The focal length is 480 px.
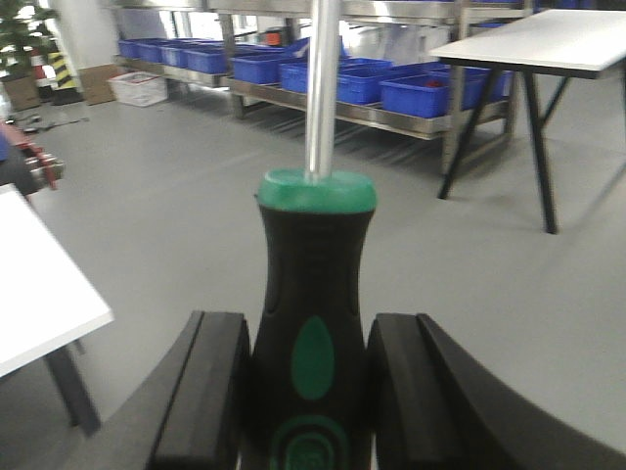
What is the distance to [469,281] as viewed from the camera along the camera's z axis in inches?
72.33

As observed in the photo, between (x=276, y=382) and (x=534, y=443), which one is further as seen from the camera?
(x=276, y=382)

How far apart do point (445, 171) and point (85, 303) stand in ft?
7.070

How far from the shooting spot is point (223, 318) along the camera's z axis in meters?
0.106

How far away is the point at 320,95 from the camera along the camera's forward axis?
0.315 ft

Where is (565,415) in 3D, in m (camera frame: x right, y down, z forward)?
(0.679, 0.525, 1.312)

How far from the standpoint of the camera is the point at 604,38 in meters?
2.006

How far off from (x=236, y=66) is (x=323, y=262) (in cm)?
359.7

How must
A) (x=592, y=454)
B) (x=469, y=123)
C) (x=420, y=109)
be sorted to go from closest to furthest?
(x=592, y=454)
(x=469, y=123)
(x=420, y=109)

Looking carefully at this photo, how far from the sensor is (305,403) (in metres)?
0.099

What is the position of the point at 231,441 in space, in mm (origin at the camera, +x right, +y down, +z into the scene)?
(-14, 38, 83)

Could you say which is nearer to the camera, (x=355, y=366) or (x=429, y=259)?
(x=355, y=366)

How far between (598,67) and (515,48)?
395 mm

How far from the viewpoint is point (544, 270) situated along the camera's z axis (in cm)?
185.4

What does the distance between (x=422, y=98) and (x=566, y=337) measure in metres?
1.318

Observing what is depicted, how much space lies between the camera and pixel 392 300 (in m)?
1.785

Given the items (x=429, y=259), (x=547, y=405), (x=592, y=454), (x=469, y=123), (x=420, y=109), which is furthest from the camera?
(x=420, y=109)

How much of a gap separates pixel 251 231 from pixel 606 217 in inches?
62.39

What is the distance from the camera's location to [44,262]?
862mm

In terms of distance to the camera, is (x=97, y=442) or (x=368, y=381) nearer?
(x=97, y=442)

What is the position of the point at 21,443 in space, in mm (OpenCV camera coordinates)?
(-869, 665, 1451)

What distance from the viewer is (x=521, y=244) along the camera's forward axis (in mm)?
2019
